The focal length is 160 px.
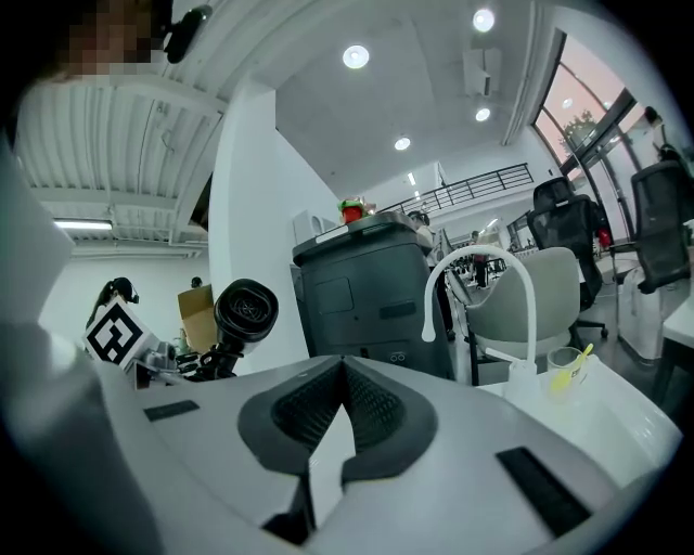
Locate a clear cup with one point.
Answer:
[564,369]

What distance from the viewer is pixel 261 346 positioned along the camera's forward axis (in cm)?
46.0

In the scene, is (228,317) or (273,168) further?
(273,168)

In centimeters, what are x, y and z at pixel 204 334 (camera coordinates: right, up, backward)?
(-126.1, -53.5, -113.0)

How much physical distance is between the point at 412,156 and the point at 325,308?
21.131 feet

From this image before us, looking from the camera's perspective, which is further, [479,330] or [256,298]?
[479,330]

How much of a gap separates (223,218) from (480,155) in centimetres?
713.1

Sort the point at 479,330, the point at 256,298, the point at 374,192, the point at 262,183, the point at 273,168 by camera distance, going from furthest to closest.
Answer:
the point at 374,192, the point at 273,168, the point at 262,183, the point at 479,330, the point at 256,298

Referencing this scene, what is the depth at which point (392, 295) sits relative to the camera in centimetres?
53.1

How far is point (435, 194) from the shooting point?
5.205 meters

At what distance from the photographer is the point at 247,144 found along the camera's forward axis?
553 millimetres

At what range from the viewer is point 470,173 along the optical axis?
4.295m

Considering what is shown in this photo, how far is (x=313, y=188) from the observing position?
2817 millimetres

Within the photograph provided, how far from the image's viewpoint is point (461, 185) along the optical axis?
14.852 feet

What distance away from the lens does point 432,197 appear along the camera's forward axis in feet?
17.290

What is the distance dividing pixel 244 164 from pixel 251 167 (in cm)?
3.2

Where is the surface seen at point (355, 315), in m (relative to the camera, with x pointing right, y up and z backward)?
(0.030, -0.152, -0.581)

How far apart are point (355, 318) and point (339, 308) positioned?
7.0 centimetres
